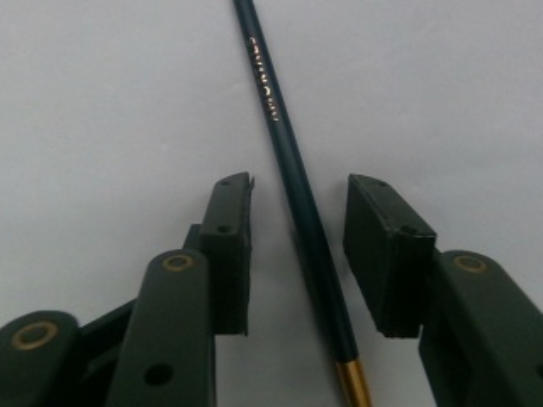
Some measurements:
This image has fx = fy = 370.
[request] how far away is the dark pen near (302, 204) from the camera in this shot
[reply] 10.5 cm, roughly.
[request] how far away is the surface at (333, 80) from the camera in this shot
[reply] 10.7 cm, roughly.
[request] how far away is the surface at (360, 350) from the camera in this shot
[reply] 11.5 cm, roughly.
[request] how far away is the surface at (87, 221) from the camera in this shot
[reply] 10.9 cm, roughly.
